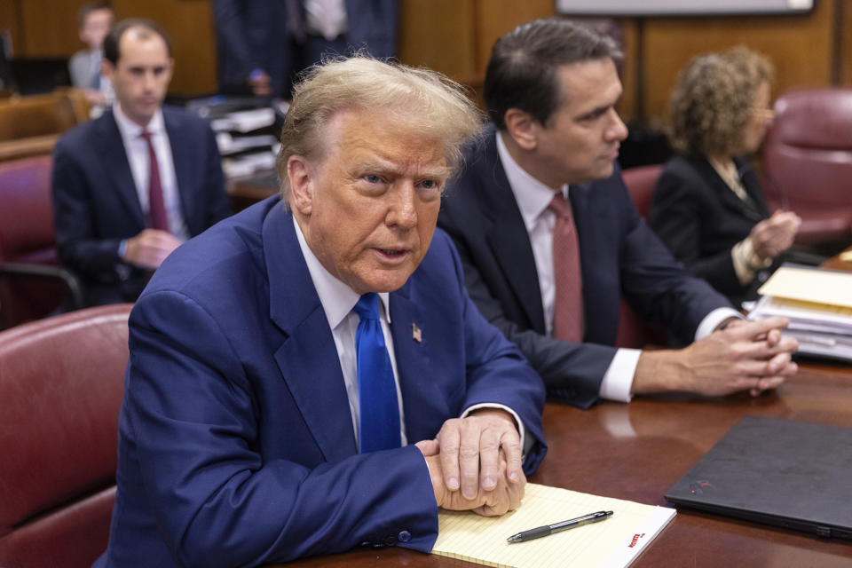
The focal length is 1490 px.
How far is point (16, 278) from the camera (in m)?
3.099
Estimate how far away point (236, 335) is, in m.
1.671
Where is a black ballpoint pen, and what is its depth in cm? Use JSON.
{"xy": [559, 526], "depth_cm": 163.7}
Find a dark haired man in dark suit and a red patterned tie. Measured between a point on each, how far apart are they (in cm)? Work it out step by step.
Dark haired man in dark suit: at (585, 237), depth ~ 229.2 cm
Red patterned tie: at (566, 274), depth ~ 227.6 cm
Difference in the image plane ~ 6.5 cm
Depth difference = 229.2 - 227.6 = 1.6 cm
Straight-line distance = sqrt(difference in the image plane**2 + depth difference**2) = sqrt(6.5**2 + 1.6**2) = 6.7 cm
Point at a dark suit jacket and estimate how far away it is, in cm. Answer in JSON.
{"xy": [601, 267], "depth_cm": 229.3}
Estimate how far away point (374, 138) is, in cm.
166.7
